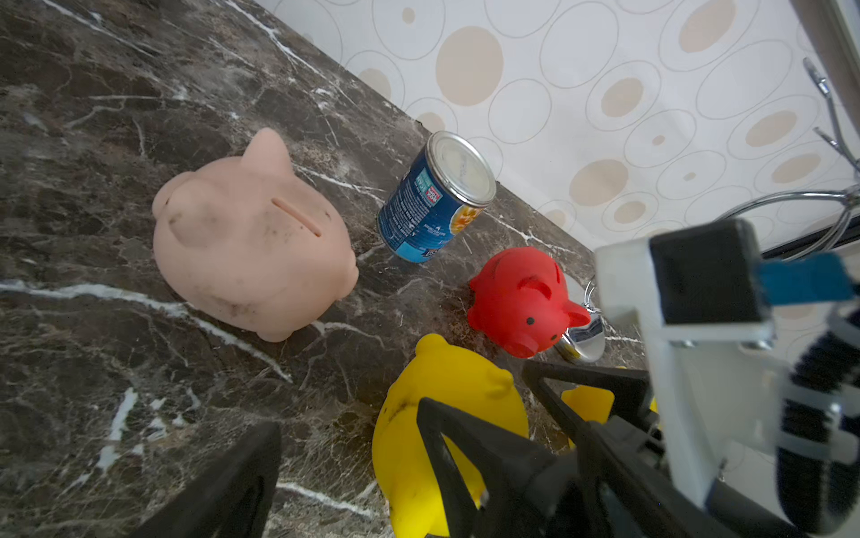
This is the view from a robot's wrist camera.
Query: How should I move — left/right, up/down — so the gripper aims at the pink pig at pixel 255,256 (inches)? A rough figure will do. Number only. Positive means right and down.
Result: -4, -1
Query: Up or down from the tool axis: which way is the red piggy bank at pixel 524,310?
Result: down
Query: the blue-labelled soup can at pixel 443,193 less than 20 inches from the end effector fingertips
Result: Yes.
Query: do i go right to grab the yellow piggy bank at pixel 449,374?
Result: Yes.
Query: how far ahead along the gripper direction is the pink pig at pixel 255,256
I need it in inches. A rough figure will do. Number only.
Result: 3
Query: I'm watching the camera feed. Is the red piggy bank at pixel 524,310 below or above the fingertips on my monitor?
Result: Above.
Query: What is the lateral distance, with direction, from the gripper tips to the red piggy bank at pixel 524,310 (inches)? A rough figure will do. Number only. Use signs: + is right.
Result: +4
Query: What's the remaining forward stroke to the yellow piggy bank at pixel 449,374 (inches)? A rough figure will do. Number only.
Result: 3
